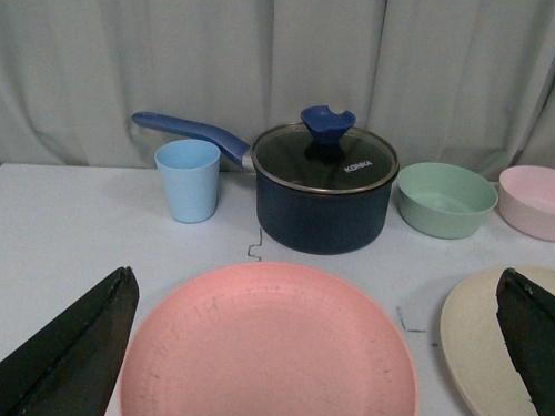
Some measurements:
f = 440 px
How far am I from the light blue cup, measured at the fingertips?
Approximately 0.430 metres.
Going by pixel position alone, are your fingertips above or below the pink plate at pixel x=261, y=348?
The fingertips appear above the pink plate at pixel x=261, y=348 in the image.
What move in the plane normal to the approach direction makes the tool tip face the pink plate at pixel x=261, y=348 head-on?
Roughly 0.014 metres left and 0.256 metres down.
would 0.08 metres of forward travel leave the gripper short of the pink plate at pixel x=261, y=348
yes
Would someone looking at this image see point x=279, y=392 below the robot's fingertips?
Yes.
